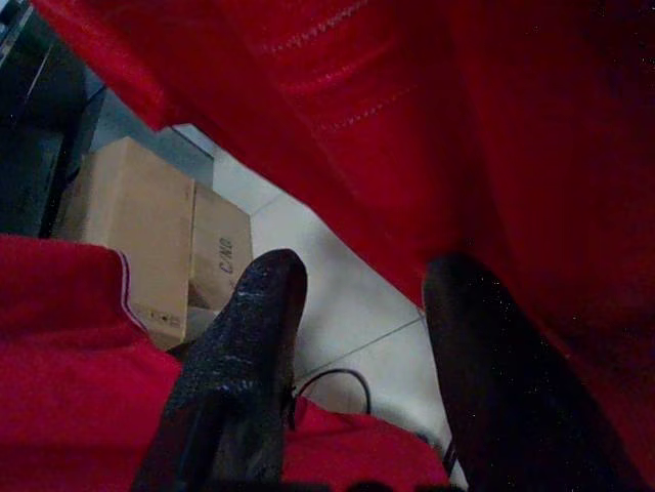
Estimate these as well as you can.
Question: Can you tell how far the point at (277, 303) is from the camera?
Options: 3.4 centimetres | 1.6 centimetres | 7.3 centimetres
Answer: 7.3 centimetres

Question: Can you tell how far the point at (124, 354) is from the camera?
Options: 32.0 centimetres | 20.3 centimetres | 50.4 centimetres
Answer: 32.0 centimetres

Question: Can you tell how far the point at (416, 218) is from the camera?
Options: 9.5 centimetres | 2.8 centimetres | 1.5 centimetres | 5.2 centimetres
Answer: 9.5 centimetres

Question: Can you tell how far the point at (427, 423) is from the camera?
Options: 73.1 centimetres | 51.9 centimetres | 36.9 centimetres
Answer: 73.1 centimetres

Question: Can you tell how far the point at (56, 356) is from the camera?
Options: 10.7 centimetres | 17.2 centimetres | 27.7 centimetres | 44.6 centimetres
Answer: 27.7 centimetres

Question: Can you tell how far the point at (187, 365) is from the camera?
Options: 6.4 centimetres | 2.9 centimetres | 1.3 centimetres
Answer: 6.4 centimetres

